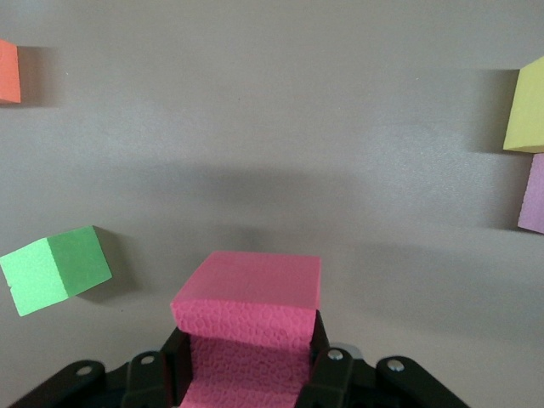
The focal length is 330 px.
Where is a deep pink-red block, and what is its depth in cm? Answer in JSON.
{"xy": [251, 297], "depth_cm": 13.2}
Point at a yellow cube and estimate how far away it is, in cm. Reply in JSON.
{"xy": [527, 106], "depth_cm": 23.3}
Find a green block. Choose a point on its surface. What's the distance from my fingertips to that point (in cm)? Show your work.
Where the fingertips would meet: pixel (252, 325), depth ~ 16.4 cm
Green block: pixel (56, 273), depth ~ 29.3 cm
Forward = object depth - fingertip depth = 29.3 - 16.4 = 12.9 cm
Right of the fingertips ~ -18.5 cm
Down from the fingertips ~ 0.1 cm
Distance = sqrt(forward**2 + right**2 + down**2) = sqrt(12.9**2 + (-18.5)**2 + 0.1**2) = 22.6 cm
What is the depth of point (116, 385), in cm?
10.7
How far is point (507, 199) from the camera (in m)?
0.265
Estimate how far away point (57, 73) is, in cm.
34.0
